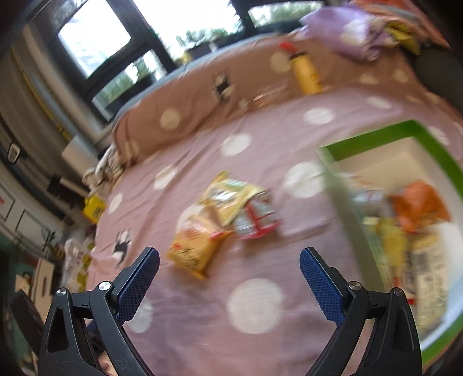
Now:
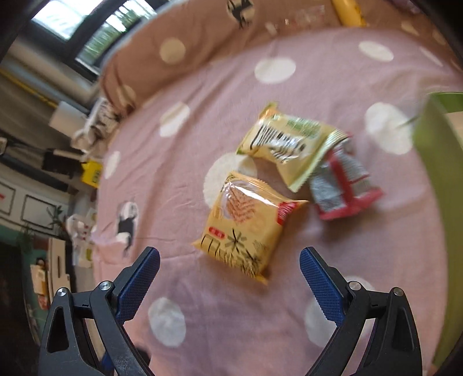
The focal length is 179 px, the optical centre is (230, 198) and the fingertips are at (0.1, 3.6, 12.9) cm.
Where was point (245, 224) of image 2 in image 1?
[193, 241]
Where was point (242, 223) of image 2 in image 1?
[192, 240]
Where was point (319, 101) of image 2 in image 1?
[257, 167]
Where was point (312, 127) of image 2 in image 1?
[240, 187]
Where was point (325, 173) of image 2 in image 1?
[244, 213]
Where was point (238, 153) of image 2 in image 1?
[199, 203]
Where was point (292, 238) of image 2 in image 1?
[223, 254]
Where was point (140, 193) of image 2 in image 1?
[135, 225]
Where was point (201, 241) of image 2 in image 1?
[168, 252]
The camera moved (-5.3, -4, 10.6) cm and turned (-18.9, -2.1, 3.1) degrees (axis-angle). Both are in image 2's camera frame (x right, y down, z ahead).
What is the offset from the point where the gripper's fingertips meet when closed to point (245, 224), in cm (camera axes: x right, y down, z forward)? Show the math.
Same point in image 1: (193, 241)
Lens distortion: small
Without the rotation = (193, 241) rotated by (18.9, 2.1, -3.1) degrees = (201, 183)
Parallax in x = 201 - 245 = -44 px
Pixels from centre = 201 - 230 = -29 px
Depth = (focal length * move right - pixels from centre * move ahead) / parallax = (179 * (-5.3) - (-29) * 10.6) / (-44) = (-948.7 - (-307.4)) / (-44) = -641.3 / (-44) = 14.6 cm
Right of the camera = (x - centre x) * depth / focal length = (245 - 230) * 14.6 / 179 = 1.2 cm
Down from the camera = (y - centre y) * depth / focal length = (224 - 198) * 14.6 / 179 = 2.1 cm
Offset = (right, down, depth) - fingertips = (1.2, 2.1, 14.6) - (0.1, 3.6, 12.9) = (1.1, -1.5, 1.7) cm
Between the fingers? no
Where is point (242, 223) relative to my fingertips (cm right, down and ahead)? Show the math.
Same point in image 1: (192, 240)
Lens distortion: small
Without the rotation = (192, 240) rotated by (18.9, 2.1, -3.1) degrees = (200, 182)
Parallax in x = 200 - 242 = -42 px
Pixels from centre = 200 - 230 = -30 px
Depth = (focal length * move right - pixels from centre * move ahead) / parallax = (179 * (-5.3) - (-30) * 10.6) / (-42) = (-948.7 - (-318)) / (-42) = -630.7 / (-42) = 15.0 cm
Right of the camera = (x - centre x) * depth / focal length = (242 - 230) * 15.0 / 179 = 1.0 cm
Down from the camera = (y - centre y) * depth / focal length = (223 - 198) * 15.0 / 179 = 2.1 cm
Offset = (right, down, depth) - fingertips = (1.0, 2.1, 15.0) - (0.1, 3.6, 12.9) = (0.9, -1.5, 2.1) cm
Between the fingers? no
